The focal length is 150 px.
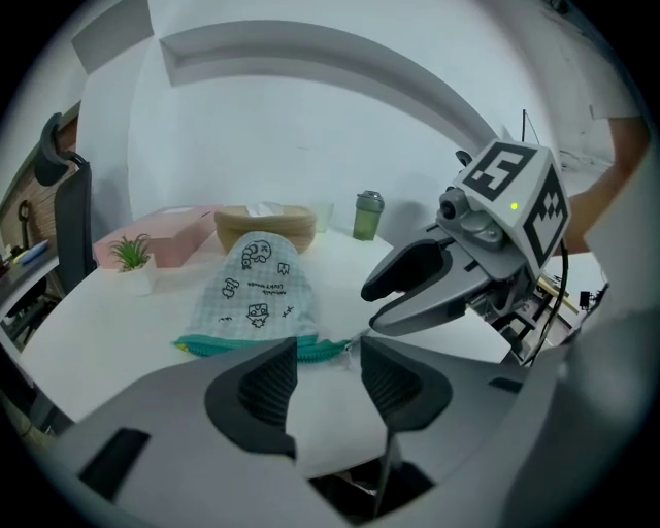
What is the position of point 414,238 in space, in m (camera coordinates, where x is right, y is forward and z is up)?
(0.090, 0.152, 0.025)

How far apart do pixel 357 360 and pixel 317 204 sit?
17.04 inches

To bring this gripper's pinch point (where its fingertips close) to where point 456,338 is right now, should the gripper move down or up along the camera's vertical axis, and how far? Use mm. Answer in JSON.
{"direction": "down", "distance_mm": 58}

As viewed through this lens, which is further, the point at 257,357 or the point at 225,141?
the point at 225,141

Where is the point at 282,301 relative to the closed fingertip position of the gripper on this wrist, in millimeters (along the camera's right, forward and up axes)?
(-67, 73, 5)

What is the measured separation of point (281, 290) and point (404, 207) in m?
0.752

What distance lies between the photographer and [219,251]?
0.301 meters

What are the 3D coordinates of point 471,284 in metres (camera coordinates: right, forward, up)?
(0.095, 0.082, -0.015)

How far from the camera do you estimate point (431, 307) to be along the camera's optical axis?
0.307ft

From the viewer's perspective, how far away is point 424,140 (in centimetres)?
56.6

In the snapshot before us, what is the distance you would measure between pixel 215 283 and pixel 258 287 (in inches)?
2.09

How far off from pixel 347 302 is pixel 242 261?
155mm

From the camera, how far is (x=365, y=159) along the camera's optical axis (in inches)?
22.39

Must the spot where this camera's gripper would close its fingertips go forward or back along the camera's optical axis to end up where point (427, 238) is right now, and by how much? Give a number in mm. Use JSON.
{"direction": "forward", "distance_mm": 29}

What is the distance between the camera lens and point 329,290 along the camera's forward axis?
242 millimetres

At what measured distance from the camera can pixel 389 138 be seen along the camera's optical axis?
0.541 metres

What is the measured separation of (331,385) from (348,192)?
653 mm

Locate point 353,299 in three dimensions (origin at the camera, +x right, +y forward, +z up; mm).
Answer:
(36, 231, -57)

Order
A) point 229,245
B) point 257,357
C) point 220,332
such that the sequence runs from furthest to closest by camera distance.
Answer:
point 229,245 → point 220,332 → point 257,357

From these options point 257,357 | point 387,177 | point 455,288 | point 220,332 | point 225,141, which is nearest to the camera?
point 257,357

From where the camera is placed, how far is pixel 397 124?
51.3cm

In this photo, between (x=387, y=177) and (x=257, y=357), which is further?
(x=387, y=177)

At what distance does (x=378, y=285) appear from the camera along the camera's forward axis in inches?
5.61

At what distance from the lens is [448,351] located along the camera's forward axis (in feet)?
0.517

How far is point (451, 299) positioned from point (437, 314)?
15mm

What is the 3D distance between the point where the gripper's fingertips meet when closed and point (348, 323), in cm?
8.2

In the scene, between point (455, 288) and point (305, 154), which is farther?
point (305, 154)
